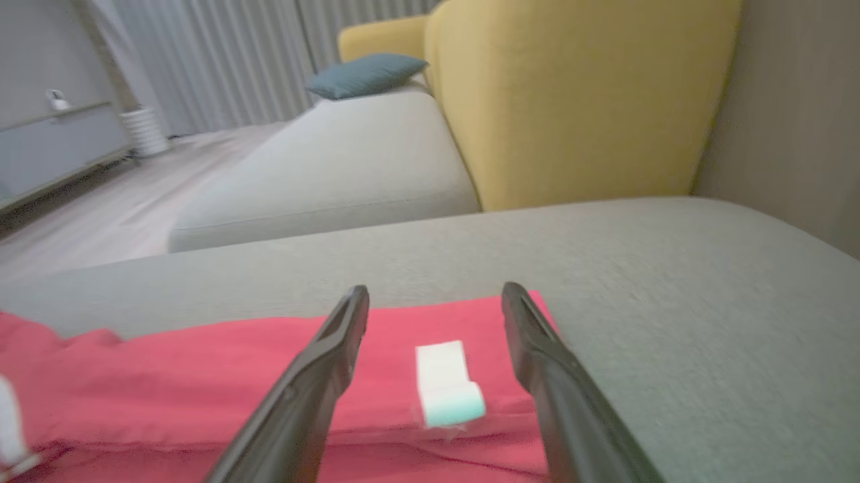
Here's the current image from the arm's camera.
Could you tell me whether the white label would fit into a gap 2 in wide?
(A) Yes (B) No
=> A
